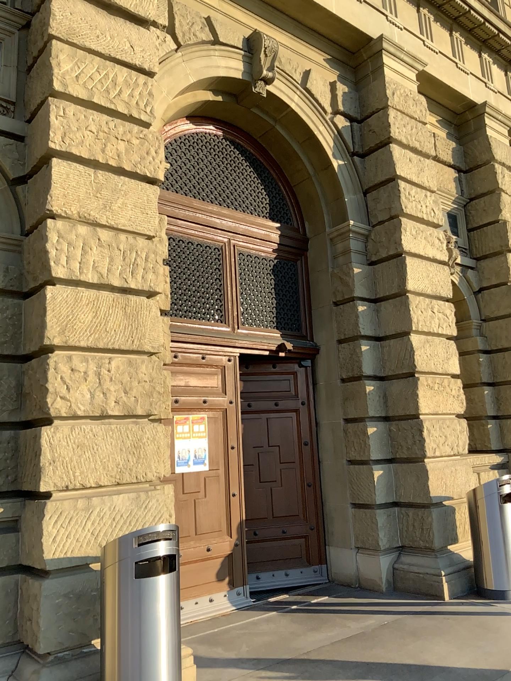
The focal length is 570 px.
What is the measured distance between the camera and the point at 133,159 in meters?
4.80

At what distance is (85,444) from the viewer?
13.4 feet

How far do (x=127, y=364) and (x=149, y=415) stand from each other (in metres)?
0.43

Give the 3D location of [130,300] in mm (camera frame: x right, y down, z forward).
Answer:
(-992, -261, 4531)

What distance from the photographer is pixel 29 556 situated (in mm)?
3955

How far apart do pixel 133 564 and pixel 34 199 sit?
3004mm

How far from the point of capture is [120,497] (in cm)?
418

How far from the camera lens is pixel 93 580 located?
3908 mm

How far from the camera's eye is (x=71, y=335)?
13.6 ft

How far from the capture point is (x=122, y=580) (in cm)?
343

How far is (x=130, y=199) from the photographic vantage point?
15.5 feet

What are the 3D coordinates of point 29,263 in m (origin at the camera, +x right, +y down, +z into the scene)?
(-1.85, -0.57, 4.65)

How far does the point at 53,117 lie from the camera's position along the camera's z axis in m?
4.36

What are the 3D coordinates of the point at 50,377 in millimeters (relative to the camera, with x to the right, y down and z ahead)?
(-1447, 317, 4020)
